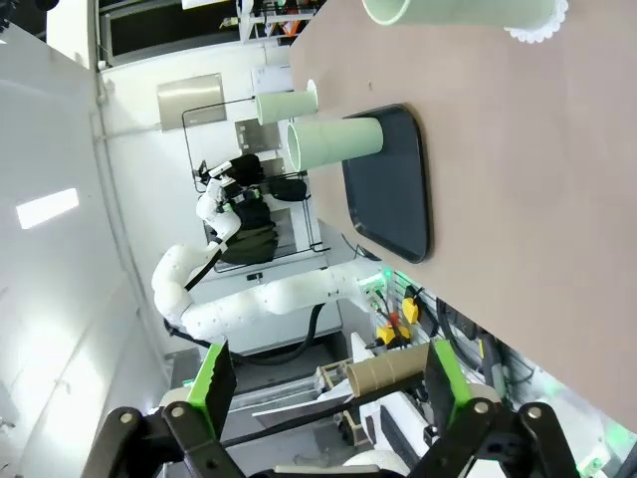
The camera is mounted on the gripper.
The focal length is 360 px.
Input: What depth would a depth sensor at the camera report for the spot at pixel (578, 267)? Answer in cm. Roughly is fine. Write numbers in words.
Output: twenty-eight centimetres
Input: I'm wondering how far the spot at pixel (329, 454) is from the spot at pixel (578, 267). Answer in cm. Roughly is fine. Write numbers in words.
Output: three hundred sixty-nine centimetres
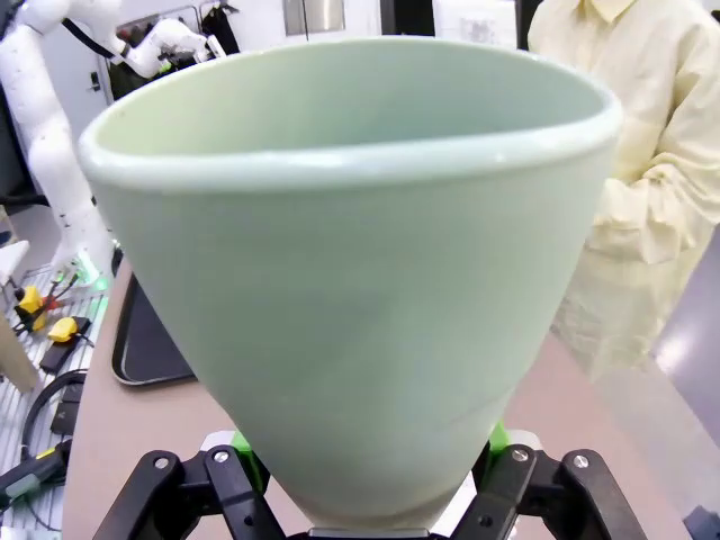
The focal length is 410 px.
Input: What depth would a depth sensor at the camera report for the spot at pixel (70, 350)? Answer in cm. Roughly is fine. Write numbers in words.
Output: sixty-eight centimetres
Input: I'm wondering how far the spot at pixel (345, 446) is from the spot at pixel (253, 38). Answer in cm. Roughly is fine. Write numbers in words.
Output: four hundred eighteen centimetres
